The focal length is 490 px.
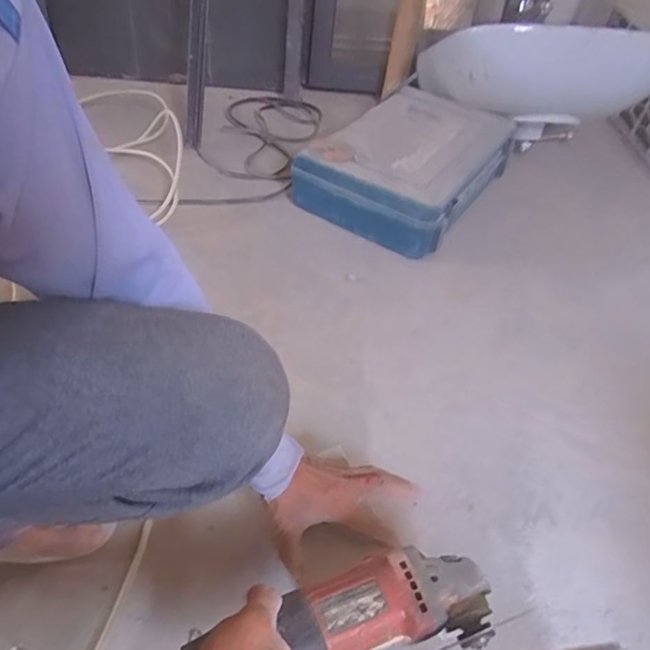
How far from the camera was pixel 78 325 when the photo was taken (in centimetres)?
30.6

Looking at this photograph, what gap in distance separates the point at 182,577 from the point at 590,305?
0.776 meters

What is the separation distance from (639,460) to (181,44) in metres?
1.273

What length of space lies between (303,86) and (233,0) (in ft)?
0.823

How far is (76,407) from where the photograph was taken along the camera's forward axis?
28.1 centimetres

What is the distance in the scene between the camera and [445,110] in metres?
1.086

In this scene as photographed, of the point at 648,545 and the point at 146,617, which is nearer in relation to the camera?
the point at 146,617

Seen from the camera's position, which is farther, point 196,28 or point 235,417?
point 196,28

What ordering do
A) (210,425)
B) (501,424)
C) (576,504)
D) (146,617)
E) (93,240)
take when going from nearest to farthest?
1. (210,425)
2. (93,240)
3. (146,617)
4. (576,504)
5. (501,424)

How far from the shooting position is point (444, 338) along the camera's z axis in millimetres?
813

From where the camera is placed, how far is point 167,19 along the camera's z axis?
1.180 meters

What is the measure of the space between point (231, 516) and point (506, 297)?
1.964 feet

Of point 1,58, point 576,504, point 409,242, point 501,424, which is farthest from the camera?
point 409,242

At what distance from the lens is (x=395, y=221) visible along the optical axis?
883mm

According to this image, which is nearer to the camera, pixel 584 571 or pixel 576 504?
pixel 584 571

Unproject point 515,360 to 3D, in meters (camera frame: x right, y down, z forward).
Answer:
(0.296, 0.056, 0.788)

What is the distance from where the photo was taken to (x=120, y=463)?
28.8cm

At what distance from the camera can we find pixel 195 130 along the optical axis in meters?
1.086

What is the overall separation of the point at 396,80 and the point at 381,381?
0.830 metres

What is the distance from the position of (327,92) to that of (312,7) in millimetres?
184

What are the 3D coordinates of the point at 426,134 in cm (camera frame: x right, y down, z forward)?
(20.1, -37.9, 101.1)

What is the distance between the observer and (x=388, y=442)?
65.9cm

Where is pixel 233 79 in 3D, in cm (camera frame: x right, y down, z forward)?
(-22.9, -60.6, 122.9)
